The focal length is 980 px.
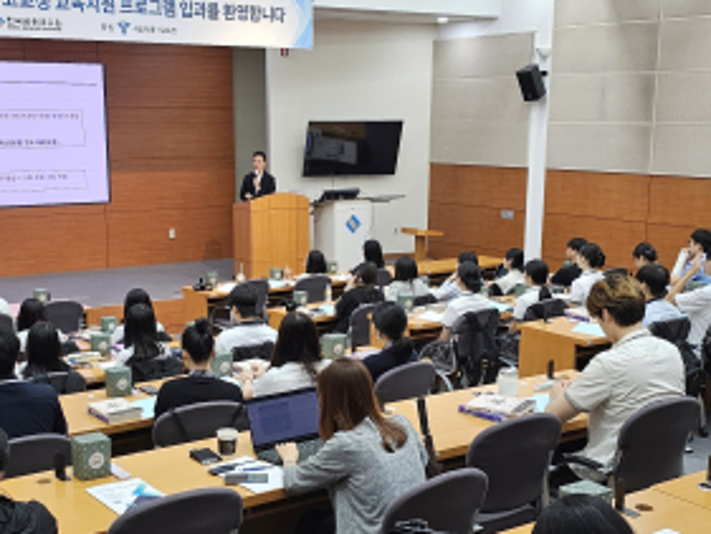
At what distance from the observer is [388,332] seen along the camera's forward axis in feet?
17.9

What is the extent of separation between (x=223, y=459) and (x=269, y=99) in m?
9.96

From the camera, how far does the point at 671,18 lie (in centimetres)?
1159

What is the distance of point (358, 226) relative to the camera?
531 inches

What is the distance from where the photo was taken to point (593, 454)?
458 centimetres

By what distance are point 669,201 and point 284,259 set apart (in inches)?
182

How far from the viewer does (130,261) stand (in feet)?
43.4

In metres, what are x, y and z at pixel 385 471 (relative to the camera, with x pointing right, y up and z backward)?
(0.10, -0.72, -3.39)

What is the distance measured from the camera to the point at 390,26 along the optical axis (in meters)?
14.7

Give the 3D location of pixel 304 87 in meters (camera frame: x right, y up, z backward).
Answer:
(-0.71, 2.46, -13.81)

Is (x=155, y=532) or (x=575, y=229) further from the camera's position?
(x=575, y=229)

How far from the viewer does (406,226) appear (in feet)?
49.4

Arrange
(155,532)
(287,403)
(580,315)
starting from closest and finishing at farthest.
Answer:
(155,532) < (287,403) < (580,315)

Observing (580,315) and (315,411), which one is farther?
(580,315)

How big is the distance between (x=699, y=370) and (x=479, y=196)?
7595 millimetres

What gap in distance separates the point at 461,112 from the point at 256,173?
3611 millimetres

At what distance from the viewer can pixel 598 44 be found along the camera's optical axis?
40.9ft

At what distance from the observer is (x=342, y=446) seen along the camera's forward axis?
340 cm

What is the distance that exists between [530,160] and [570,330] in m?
7.12

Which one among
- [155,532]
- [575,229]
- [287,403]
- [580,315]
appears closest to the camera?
[155,532]

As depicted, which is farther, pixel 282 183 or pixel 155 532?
pixel 282 183

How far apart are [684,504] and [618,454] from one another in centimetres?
73

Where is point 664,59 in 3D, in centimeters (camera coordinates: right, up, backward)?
(354, 236, -1170)
